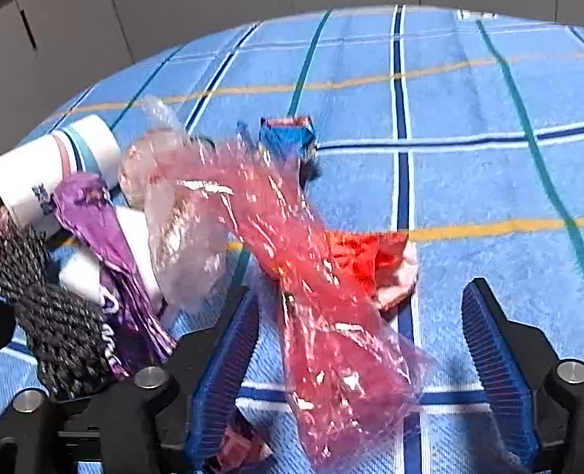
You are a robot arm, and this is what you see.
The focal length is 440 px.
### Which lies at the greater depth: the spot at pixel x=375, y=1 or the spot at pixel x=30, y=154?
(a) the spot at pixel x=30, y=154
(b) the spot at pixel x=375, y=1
(b)

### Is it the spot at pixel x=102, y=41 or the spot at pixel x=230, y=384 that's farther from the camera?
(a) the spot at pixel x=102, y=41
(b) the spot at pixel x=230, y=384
(a)

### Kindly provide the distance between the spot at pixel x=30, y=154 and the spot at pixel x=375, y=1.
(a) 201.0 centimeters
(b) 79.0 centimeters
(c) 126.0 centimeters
(c)

